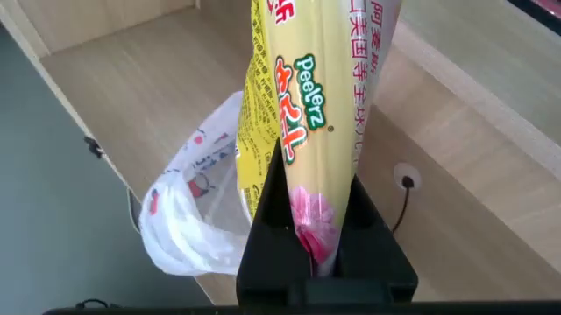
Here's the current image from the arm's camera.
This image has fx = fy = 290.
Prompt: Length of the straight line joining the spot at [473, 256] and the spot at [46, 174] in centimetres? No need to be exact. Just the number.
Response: 131

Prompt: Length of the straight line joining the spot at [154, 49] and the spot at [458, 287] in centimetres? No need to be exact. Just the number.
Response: 67

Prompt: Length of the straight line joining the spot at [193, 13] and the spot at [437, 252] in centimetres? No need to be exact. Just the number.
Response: 65

